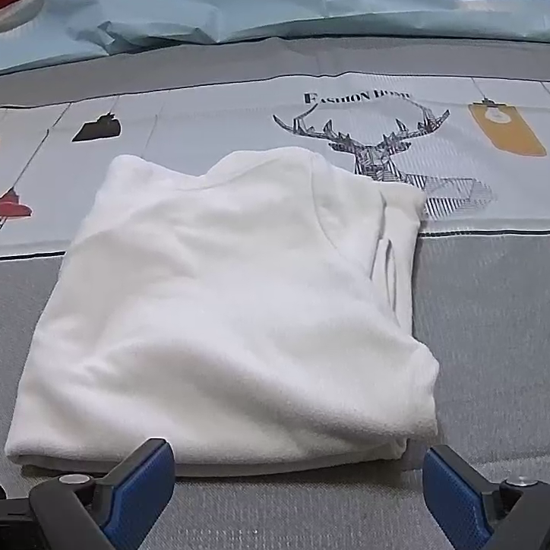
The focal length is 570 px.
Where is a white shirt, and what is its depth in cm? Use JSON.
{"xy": [229, 312], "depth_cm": 32.6}
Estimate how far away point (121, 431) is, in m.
0.287
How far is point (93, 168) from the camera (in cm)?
54.2
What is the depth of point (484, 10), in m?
0.809
